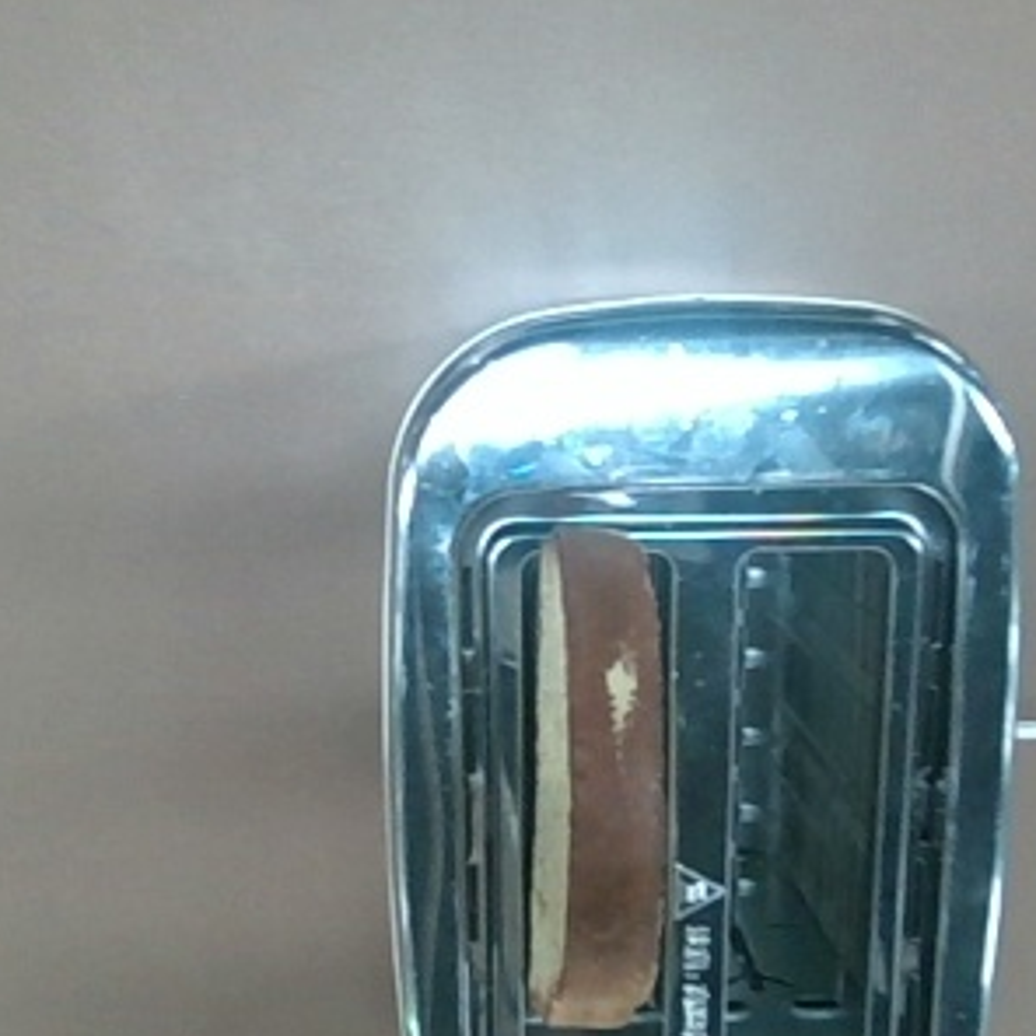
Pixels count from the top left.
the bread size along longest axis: 10.7cm
